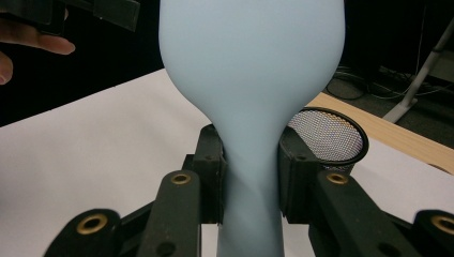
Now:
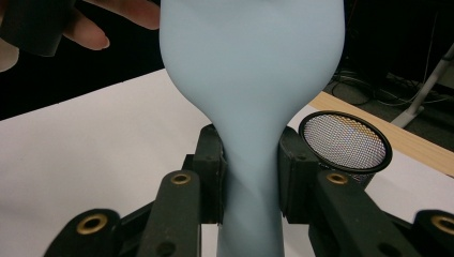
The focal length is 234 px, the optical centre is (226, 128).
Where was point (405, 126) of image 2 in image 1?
[399, 119]
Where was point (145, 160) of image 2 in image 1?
[136, 161]
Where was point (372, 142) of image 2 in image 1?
[349, 135]
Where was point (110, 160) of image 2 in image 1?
[103, 163]
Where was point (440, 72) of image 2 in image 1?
[431, 64]
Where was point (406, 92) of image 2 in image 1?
[399, 85]
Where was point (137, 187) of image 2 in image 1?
[129, 189]
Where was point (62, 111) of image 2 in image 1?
[55, 118]
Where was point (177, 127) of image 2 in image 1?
[167, 129]
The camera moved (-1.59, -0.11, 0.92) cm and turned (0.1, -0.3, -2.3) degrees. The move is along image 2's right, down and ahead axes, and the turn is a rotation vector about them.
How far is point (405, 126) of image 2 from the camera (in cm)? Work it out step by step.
In image 1: (399, 119)
Lens distortion: small
Corrected for the turn = (399, 119) rotated by (-0.1, 0.3, 2.3) degrees = (401, 126)
Disparity in x = 401 − 405 = -4 px, too small to triangulate
Depth by eye ≈ 140.2 cm
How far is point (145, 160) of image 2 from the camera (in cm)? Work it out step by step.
In image 1: (136, 161)
Lens distortion: small
Corrected for the turn = (136, 161) rotated by (-0.1, 0.3, 2.3) degrees = (136, 158)
Disparity in x = 136 − 145 = -9 px, too small to triangulate
Depth by eye ≈ 33.8 cm
